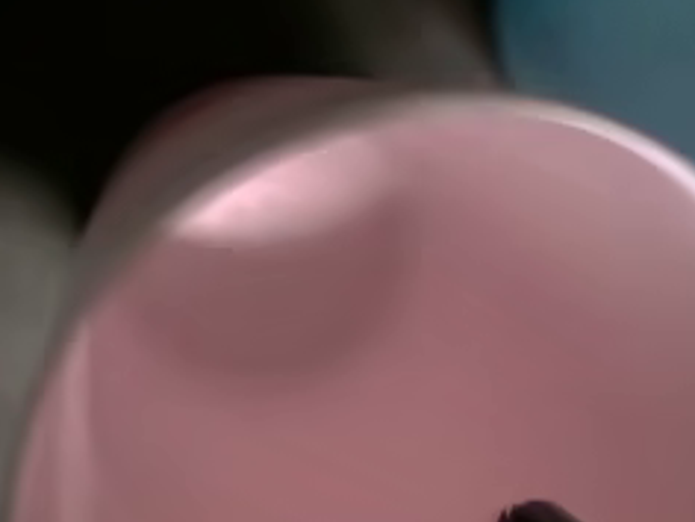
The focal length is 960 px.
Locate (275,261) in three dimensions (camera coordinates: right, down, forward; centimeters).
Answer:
(-1.3, 0.0, 16.4)

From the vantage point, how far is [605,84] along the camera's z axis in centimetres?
12.5

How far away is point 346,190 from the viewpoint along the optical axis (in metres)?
0.162

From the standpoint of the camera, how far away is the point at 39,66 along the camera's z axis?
0.480ft

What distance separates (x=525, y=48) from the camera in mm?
156

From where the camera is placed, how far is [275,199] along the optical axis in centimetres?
16.0

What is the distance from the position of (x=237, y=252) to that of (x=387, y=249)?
0.084 feet

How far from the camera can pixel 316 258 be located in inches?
6.51

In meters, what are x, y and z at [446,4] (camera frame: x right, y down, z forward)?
(0.016, -0.043, 0.161)

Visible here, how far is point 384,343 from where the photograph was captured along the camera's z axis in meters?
0.164

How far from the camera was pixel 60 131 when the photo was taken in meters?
0.150

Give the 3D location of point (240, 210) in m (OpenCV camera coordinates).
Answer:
(-0.018, -0.008, 0.160)

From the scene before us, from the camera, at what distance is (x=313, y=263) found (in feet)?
0.543
